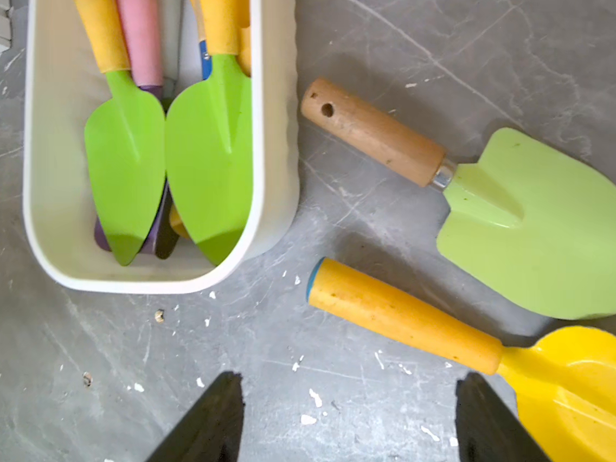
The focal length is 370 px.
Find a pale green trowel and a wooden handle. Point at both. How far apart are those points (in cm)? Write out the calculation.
Pale green trowel: at (543, 230), depth: about 19.1 cm
Wooden handle: at (413, 155), depth: about 19.2 cm
Gap across the image: about 7.7 cm
Depth gap = 19.2 - 19.1 = 0.1 cm
Distance = sqrt(gap across the image^2 + depth gap^2) = sqrt(7.7^2 + 0.1^2) = 7.7 cm
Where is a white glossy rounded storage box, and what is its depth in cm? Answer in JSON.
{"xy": [66, 88], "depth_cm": 24.1}
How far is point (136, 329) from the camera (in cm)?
27.0
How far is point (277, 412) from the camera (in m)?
0.231
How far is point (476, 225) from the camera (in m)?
0.197
